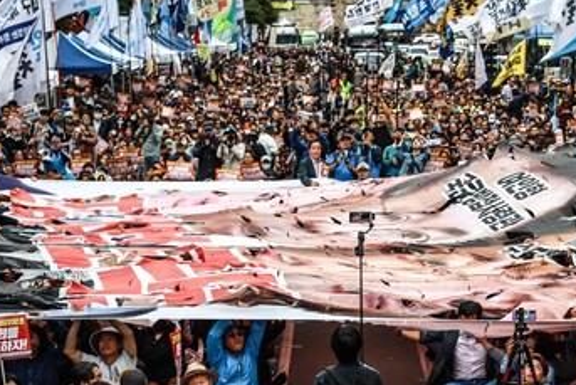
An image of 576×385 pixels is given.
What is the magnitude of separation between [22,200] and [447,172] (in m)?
4.70

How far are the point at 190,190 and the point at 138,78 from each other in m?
37.7

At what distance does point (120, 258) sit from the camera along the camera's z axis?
16.9 metres

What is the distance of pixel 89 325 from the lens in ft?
47.0

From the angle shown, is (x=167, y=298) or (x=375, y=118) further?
(x=375, y=118)

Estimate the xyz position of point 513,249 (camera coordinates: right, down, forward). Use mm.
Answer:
(2044, 519, 17499)

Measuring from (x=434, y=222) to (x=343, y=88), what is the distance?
27.8 m

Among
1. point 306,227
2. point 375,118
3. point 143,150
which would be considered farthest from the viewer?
point 375,118

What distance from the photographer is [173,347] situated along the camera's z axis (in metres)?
14.3

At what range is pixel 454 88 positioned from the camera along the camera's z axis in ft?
181

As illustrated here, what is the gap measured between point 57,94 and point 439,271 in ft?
95.1

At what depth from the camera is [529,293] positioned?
15076 mm

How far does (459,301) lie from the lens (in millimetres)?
14953

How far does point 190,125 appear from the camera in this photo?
118ft

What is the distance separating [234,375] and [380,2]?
137 feet

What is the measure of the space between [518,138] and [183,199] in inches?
481

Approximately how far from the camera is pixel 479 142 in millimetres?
30697

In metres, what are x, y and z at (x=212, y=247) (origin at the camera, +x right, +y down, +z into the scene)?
(-0.68, 0.50, 17.52)

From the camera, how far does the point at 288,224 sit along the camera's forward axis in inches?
771

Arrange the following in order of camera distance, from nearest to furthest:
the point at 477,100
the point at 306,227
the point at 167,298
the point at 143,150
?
the point at 167,298, the point at 306,227, the point at 143,150, the point at 477,100

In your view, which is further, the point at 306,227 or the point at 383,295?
the point at 306,227

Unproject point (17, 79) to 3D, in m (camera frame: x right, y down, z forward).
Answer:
(-4.04, -1.68, 29.01)

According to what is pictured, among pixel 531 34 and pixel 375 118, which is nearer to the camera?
pixel 375 118
